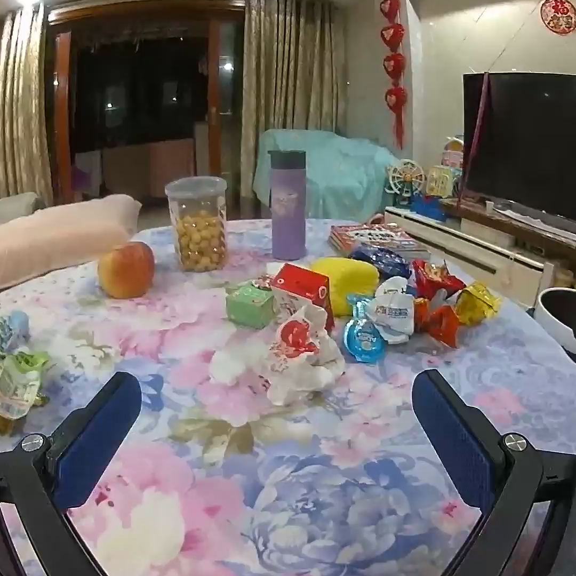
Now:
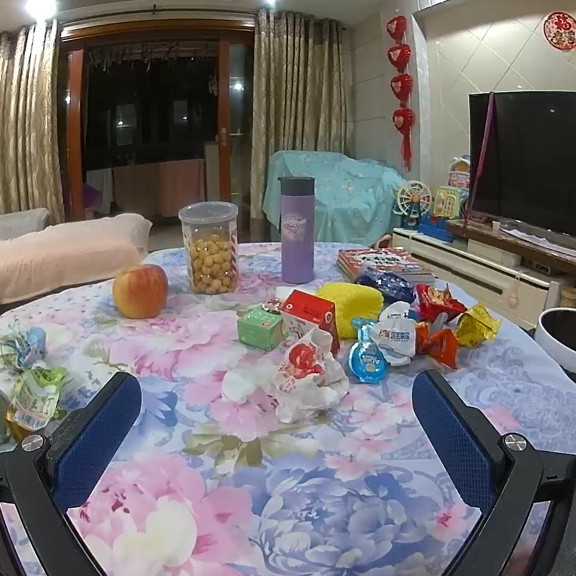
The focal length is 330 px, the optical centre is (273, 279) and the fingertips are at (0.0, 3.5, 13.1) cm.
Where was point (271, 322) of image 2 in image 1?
[262, 299]
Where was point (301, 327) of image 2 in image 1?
[293, 303]
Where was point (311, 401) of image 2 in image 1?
[305, 382]
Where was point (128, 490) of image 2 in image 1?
[112, 482]
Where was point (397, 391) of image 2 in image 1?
[395, 371]
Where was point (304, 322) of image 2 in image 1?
[297, 297]
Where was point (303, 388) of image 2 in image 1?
[296, 369]
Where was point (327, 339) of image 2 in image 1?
[321, 315]
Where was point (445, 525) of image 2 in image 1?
[451, 516]
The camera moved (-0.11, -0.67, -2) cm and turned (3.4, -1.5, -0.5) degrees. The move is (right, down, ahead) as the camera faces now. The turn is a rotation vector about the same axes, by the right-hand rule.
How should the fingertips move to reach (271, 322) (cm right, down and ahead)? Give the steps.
In image 1: (262, 299)
Lens distortion: small
Without the rotation = (262, 299) rotated by (-3.4, 1.5, 0.5) degrees = (270, 319)
Shift in y = 319 - 322 = -3 px, too small to triangulate
Depth by eye ≈ 39.8 cm
Right of the camera = (x - centre x) * depth / focal length = (271 - 273) * 39.8 / 330 = -0.2 cm
Down from the camera = (y - centre y) * depth / focal length = (322 - 279) * 39.8 / 330 = 5.2 cm
Offset = (right, down, depth) - fingertips = (-0.2, 5.2, 39.8) - (0.0, 3.5, 13.1) = (-0.2, 1.7, 26.7) cm
Would closing now pinch that exact spot? no
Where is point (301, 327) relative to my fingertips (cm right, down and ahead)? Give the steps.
In image 1: (293, 303)
Lens distortion: small
Without the rotation = (293, 303) rotated by (-3.4, 1.5, 0.5) degrees = (302, 323)
Shift in y = 323 - 327 = -4 px, too small to triangulate
Depth by eye ≈ 32.7 cm
Right of the camera = (x - centre x) * depth / focal length = (301 - 273) * 32.7 / 330 = 2.8 cm
Down from the camera = (y - centre y) * depth / focal length = (327 - 279) * 32.7 / 330 = 4.8 cm
Offset = (right, down, depth) - fingertips = (2.8, 4.8, 32.7) - (0.0, 3.5, 13.1) = (2.8, 1.3, 19.6) cm
Would closing now pinch that exact spot? no
